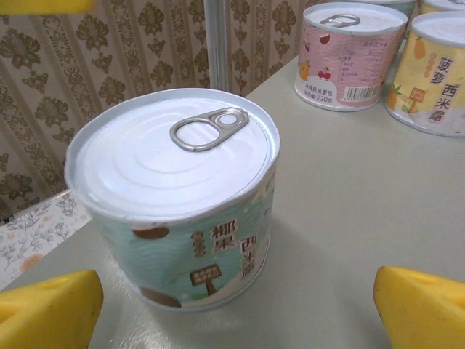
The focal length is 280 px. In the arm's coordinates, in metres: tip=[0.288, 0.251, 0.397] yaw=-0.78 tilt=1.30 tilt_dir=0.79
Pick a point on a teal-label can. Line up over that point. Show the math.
Teal-label can: pixel (174, 203)
Going straight down, the gripper lands at: (239, 321)
Offset right in the image: about -0.018 m
Offset up in the image: about 0.010 m
Image right, in the arm's axes = (cos(yaw), sin(yaw)) = (cos(-0.78), sin(-0.78)) = (0.711, -0.703)
Image up, in the arm's axes = (-sin(yaw), cos(yaw)) = (0.703, 0.711)
Move = offset right * image right + offset up * image up = -0.018 * (0.711, -0.703) + 0.010 * (0.703, 0.711) = (-0.006, 0.020) m
New position = tip + move = (0.288, 0.251) + (-0.006, 0.020) = (0.282, 0.271) m
Distance to move = sqrt((-0.006)^2 + 0.020^2) = 0.021 m
Already lined up (within 0.02 m)? 0.021 >= 0.02, so no
